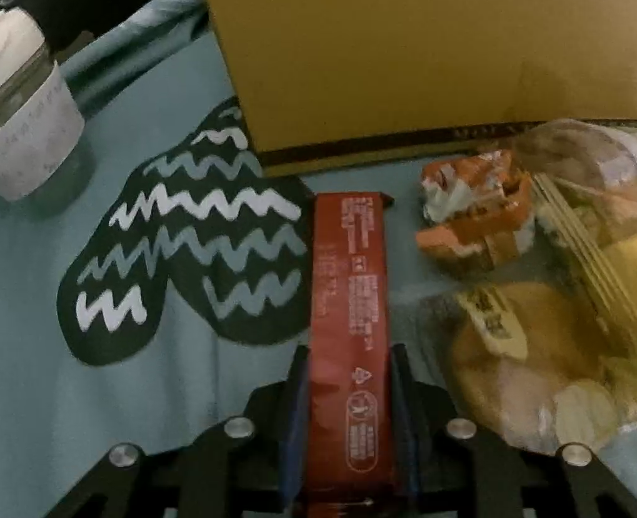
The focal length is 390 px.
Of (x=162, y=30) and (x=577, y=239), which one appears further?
(x=162, y=30)

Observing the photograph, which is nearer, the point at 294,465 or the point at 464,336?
the point at 294,465

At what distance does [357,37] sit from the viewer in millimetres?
119

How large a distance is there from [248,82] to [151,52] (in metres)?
0.187

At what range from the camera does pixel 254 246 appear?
6.35 inches

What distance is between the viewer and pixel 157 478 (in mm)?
67

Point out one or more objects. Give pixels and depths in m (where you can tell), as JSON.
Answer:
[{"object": "orange wrapper", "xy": [480, 218], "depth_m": 0.122}, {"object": "yellow box", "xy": [474, 49], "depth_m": 0.122}, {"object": "long red-brown snack bar", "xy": [349, 311], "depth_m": 0.124}, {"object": "teal printed cloth", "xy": [36, 424], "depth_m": 0.129}, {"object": "white lidded cup", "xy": [11, 111]}]

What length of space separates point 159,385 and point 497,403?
11.9 centimetres

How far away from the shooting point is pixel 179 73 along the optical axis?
0.792 feet

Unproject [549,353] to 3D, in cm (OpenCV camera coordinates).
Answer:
(6.4, 2.7, 9.1)

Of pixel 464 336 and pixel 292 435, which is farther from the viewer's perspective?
pixel 464 336

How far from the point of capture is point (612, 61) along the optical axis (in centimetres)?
11.9

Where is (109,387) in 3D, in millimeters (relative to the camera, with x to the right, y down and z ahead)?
(-87, 53, 137)

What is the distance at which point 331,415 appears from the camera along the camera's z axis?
10.6cm

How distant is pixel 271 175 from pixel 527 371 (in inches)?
5.35

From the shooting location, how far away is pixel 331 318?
0.123 meters

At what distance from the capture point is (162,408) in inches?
5.08

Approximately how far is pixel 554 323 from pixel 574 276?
1.7 cm
